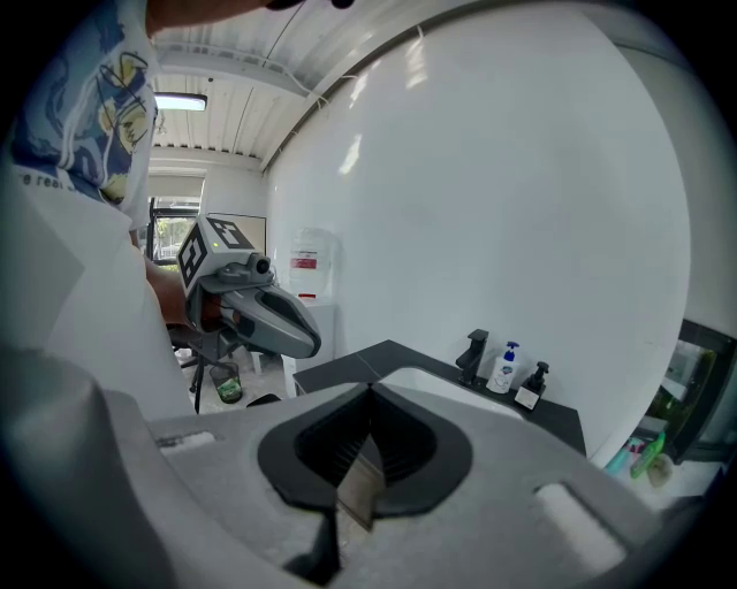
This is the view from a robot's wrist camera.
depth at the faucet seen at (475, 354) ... 44.8 centimeters.
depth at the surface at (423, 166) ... 59.6 centimeters.
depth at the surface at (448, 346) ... 60.3 centimeters.
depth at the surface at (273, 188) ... 195.8 centimeters.
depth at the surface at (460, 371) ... 55.5 centimeters.
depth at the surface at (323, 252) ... 95.6 centimeters.
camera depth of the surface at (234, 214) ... 206.5 centimeters.
